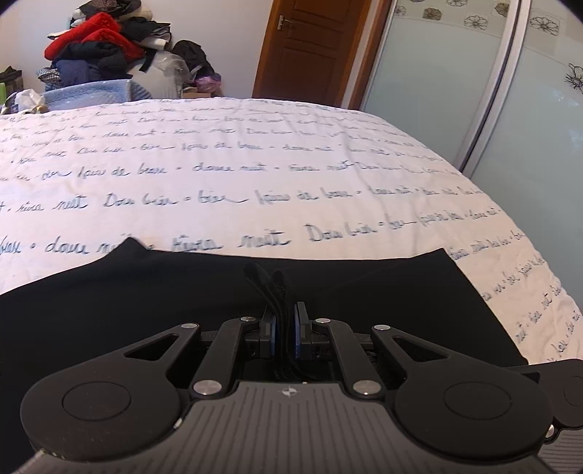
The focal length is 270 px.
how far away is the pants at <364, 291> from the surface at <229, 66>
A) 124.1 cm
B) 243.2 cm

B

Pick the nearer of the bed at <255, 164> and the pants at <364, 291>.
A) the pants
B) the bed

A

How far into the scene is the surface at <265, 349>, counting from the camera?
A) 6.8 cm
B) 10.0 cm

B

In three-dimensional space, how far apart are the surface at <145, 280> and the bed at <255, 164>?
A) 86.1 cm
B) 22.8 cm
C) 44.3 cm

B

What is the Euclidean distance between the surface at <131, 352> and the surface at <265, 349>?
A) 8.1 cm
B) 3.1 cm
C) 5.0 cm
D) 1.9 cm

C

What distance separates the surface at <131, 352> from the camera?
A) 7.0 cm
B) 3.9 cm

A

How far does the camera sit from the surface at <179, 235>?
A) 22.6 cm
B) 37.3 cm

A

